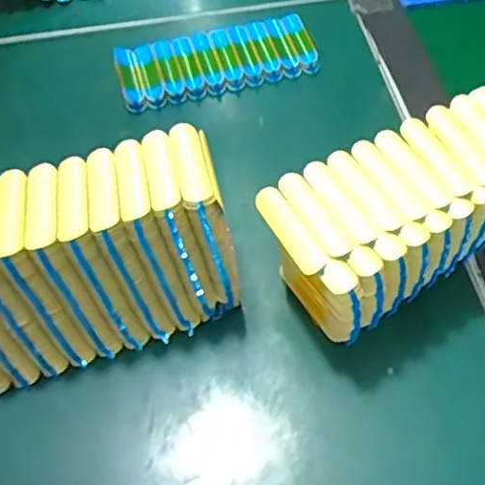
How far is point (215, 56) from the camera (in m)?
0.518
